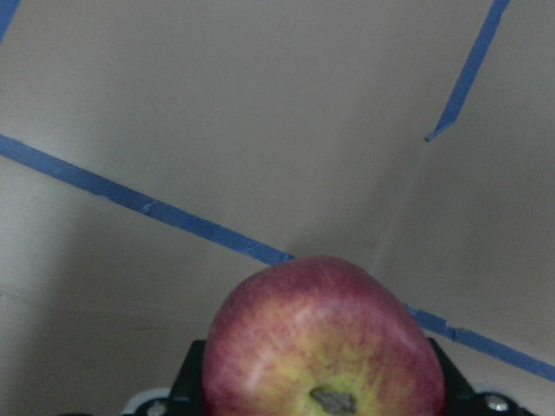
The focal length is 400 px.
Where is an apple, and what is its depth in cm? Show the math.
Position in the image: (309, 338)
Edges: (207, 336), (425, 336)
Span in pixels = 425 - 207 = 218 px
True span ~ 7.3 cm
Depth = focal length * true span / span in pixels = 400 * 7.3 / 218 = 13.4 cm
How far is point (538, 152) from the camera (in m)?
0.25
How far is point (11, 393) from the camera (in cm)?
21.3
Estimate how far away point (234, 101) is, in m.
0.22
